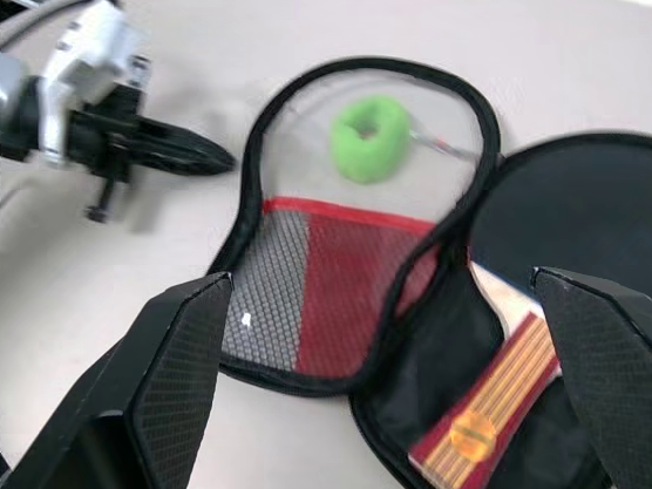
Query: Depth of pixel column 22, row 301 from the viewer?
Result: 31.7 cm.
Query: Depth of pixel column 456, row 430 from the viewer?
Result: 22.7 cm.
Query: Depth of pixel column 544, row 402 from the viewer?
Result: 23.1 cm.
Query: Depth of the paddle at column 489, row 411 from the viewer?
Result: 23.1 cm.
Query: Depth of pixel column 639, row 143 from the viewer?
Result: 32.5 cm.
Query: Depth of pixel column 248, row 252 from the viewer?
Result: 30.4 cm.
